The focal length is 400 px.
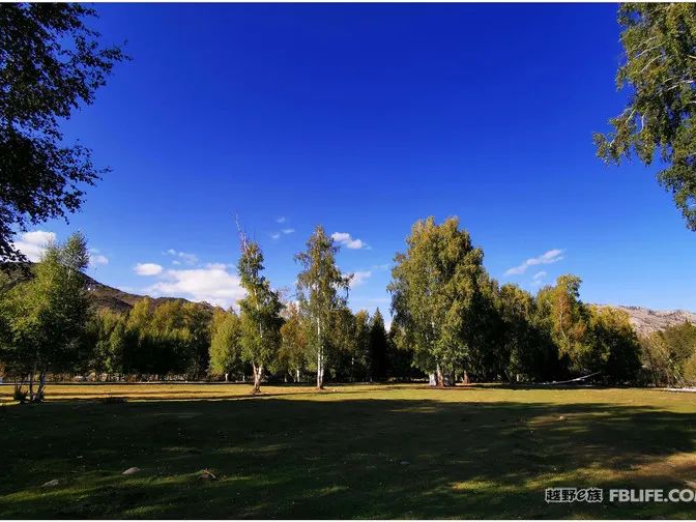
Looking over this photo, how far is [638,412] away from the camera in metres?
23.5

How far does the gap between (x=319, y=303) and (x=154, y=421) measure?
39.3m

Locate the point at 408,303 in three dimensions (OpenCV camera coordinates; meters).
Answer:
(8.85, 6.25, 57.51)

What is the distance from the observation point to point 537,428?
17940 mm

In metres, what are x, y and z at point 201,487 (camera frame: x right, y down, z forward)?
(-3.29, 5.09, 9.01)

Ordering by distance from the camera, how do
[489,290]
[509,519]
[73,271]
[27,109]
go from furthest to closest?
1. [489,290]
2. [73,271]
3. [27,109]
4. [509,519]

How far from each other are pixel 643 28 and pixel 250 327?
47.0 meters

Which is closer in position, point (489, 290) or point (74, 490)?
point (74, 490)

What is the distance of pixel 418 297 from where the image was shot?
55700 mm

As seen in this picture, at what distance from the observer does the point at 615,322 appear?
250 ft

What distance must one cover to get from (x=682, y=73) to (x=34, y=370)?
4772 cm

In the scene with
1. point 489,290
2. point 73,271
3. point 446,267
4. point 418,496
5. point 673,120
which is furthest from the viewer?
point 489,290

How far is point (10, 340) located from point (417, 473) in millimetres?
36949

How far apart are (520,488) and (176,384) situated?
77.6 m

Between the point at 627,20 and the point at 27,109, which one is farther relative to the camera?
the point at 627,20

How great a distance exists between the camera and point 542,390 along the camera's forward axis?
159 ft

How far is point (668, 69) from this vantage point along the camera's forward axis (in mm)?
16399

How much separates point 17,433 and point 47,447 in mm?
3524

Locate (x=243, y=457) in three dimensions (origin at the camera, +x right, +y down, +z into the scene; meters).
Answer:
(-3.11, 5.89, 11.99)

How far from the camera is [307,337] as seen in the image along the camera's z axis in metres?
58.8

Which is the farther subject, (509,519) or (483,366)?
(483,366)

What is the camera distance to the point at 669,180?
58.0 ft

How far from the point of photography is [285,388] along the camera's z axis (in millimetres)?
60185
